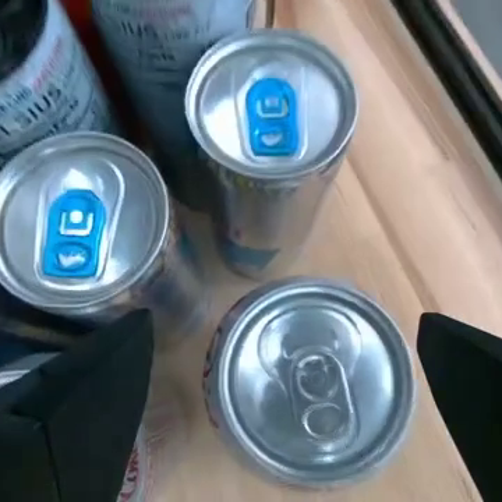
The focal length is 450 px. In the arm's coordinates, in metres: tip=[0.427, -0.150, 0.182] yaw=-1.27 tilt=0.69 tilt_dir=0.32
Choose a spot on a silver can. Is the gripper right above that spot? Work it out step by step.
Silver can: pixel (311, 370)
Spot straight below the gripper: (292, 337)
Error right in the image ≈ 0.006 m
Error up in the image ≈ -0.008 m
Image right, in the arm's axes = (cos(yaw), sin(yaw)) = (cos(-1.27), sin(-1.27)) = (0.296, -0.955)
Image up, in the arm's axes = (-sin(yaw), cos(yaw)) = (0.955, 0.296)
Move = error right × image right + error up × image up = 0.006 × (0.296, -0.955) + (-0.008) × (0.955, 0.296) = (-0.006, -0.008) m
Goal = tip + move = (0.427, -0.150) + (-0.006, -0.008) = (0.421, -0.158) m
Distance to move = √((-0.006)² + (-0.008)²) = 0.010 m
Lined up (within 0.02 m)? 0.010 < 0.02, so yes
